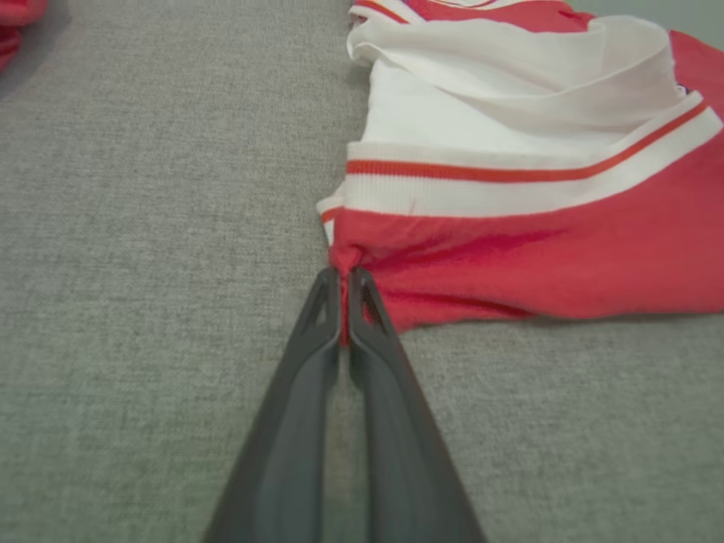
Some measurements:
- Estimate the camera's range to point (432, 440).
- Somewhere near 6.3 centimeters.
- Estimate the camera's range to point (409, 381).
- Somewhere near 7.2 centimeters.
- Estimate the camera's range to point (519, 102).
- Somewhere near 14.0 centimeters.
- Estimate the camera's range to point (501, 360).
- Somewhere near 10.6 centimeters.
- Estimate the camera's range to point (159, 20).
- Somewhere near 16.9 centimeters.
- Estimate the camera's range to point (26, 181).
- Somewhere near 10.6 centimeters.
